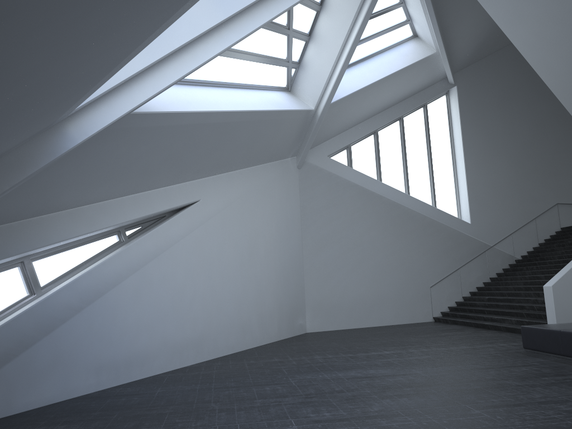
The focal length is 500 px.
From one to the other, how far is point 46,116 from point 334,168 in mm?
13328

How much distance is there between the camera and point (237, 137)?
1210cm

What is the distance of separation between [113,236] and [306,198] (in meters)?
8.48

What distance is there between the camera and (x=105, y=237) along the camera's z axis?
958 cm

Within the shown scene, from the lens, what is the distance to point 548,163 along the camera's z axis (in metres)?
22.4

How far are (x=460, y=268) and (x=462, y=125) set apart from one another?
19.6ft

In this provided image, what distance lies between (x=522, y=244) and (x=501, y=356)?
12.7 m

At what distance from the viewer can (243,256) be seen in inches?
512

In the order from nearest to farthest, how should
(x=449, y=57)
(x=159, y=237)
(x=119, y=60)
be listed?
(x=119, y=60) → (x=159, y=237) → (x=449, y=57)

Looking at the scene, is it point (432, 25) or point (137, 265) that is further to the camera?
point (432, 25)

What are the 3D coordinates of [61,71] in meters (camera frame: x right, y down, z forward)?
(-1.49, -0.95, 3.27)

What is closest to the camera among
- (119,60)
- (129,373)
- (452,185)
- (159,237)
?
(119,60)

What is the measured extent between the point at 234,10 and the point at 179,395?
6.24 m

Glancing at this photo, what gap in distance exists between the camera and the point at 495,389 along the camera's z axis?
6.88m

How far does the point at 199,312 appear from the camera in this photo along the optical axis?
10922 mm

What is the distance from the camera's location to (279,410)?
6.26 meters

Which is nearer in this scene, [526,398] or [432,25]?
[526,398]

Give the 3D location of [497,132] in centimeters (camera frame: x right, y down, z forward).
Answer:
(913, -353, 2138)

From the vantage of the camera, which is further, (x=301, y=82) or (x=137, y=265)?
(x=301, y=82)

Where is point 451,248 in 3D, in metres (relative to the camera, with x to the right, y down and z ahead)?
(6.49, 1.32, 19.42)

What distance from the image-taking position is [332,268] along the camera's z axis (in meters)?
17.2

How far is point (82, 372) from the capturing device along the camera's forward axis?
7.85 m

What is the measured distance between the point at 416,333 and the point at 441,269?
5.05m
